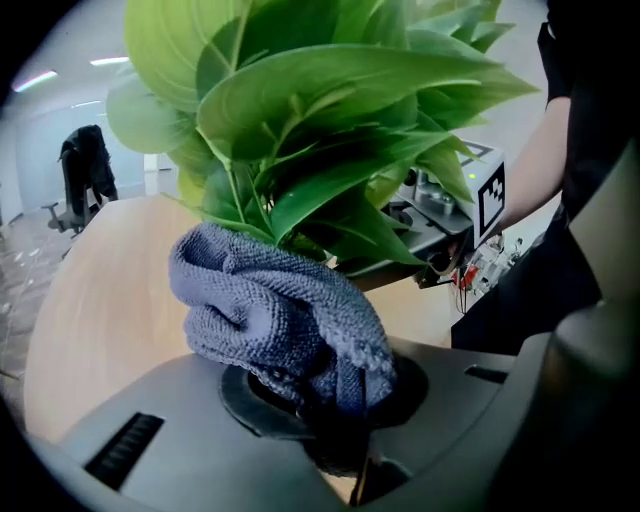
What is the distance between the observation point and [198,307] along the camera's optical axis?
2.67 inches

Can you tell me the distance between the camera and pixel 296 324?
67 mm

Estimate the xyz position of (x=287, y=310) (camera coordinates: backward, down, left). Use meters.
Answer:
(-0.066, 0.025, 0.014)

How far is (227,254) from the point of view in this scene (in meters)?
0.071

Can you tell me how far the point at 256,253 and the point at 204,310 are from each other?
4.3cm

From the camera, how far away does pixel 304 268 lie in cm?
7.7

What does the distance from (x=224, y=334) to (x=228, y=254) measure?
4.0cm

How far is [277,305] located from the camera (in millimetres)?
65

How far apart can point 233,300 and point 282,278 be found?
0.084ft

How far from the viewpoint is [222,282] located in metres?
0.065

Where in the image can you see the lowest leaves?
(341,215)

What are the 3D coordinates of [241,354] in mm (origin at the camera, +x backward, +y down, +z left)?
(-61, 48, 37)

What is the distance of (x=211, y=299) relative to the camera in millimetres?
64

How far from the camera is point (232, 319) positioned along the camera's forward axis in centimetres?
6.6
